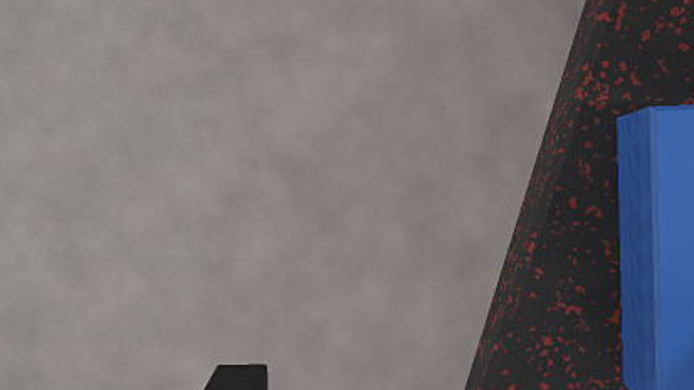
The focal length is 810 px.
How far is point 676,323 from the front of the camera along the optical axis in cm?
14.4

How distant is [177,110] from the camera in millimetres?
877

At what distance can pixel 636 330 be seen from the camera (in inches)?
6.22

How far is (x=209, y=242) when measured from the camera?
34.47 inches

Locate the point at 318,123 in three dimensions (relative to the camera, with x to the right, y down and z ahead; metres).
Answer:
(-0.030, -0.076, 0.865)

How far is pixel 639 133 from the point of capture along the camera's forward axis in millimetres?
152

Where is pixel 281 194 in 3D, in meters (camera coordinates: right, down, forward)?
(-0.070, -0.001, 0.869)

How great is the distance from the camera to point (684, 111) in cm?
14.4

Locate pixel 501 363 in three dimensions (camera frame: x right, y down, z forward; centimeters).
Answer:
(3.3, 3.6, 17.2)

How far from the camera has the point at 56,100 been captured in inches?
34.96

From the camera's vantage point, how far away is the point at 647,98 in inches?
6.66

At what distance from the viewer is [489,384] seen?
17.3 cm
